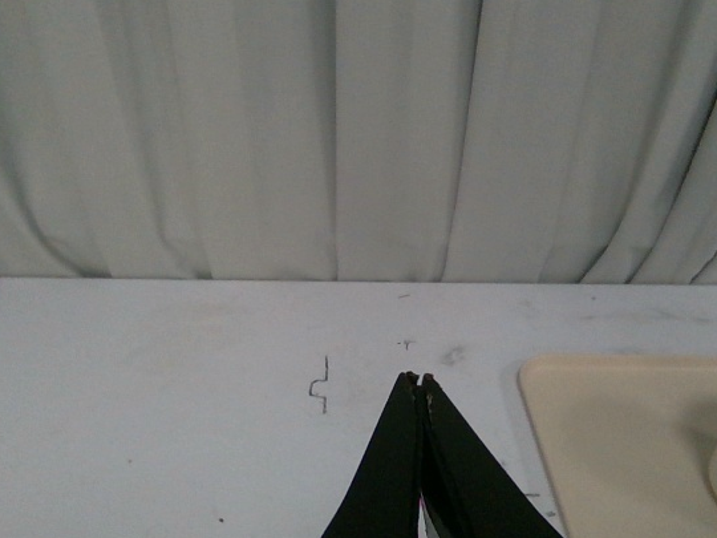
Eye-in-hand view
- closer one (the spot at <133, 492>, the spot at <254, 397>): The spot at <133, 492>.
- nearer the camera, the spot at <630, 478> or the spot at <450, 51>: The spot at <630, 478>.
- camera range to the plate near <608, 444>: 16 inches.
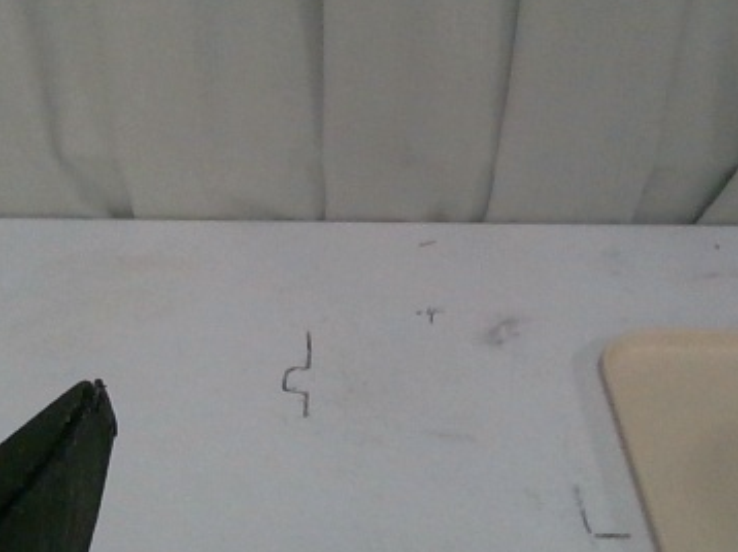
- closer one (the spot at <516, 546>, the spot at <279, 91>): The spot at <516, 546>.
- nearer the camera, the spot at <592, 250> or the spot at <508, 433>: The spot at <508, 433>.
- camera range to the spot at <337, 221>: 24 inches.
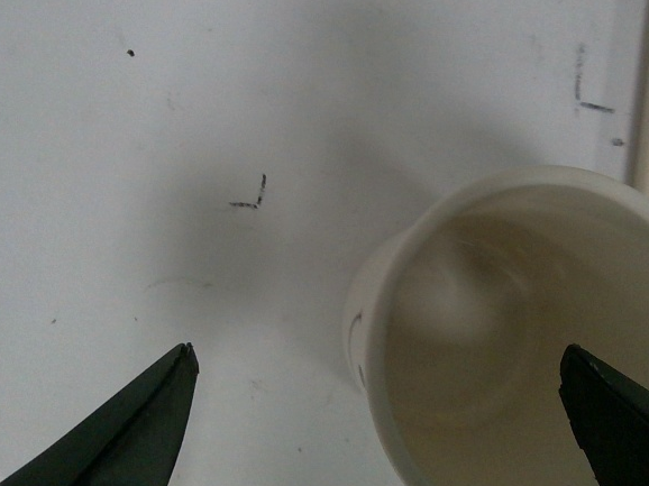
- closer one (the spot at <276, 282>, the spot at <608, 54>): The spot at <276, 282>.
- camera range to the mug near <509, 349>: 7 inches.
